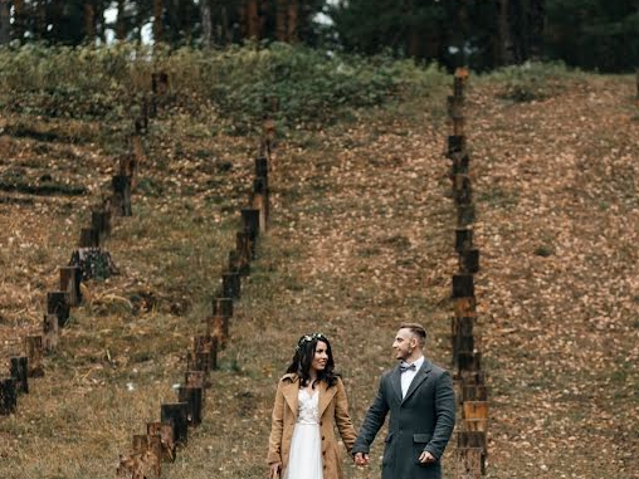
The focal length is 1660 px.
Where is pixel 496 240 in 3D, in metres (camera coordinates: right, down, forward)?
(2.70, 0.02, 25.43)

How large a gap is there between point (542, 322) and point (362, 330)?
8.03 feet

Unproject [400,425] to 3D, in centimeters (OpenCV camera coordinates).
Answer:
(57, 132, 1173)

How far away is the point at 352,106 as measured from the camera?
33.4 meters

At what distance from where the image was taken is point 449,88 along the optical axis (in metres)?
34.9

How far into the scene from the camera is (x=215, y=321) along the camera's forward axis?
21662mm

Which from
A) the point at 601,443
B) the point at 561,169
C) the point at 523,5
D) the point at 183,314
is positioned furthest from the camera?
the point at 523,5

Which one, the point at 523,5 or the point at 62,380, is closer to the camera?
the point at 62,380

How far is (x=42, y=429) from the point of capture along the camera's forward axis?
19.3 metres

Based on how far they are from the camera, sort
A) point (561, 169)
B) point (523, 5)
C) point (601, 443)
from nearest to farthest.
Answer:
point (601, 443) → point (561, 169) → point (523, 5)

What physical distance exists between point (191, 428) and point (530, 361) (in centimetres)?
474

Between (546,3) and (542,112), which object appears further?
(546,3)

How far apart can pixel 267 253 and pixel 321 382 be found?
13.5 m

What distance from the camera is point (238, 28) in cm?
5420

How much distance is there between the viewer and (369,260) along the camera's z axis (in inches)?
986

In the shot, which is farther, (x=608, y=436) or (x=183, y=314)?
(x=183, y=314)

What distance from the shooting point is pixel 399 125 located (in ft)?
105

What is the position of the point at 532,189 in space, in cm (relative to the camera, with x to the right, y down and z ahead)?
(356, -84, 2784)

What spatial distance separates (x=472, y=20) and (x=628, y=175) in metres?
22.0

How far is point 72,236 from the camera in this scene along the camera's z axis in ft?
85.9

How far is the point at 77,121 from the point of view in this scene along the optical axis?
31.7 m

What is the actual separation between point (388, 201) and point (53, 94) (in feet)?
27.6

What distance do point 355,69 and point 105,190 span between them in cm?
848
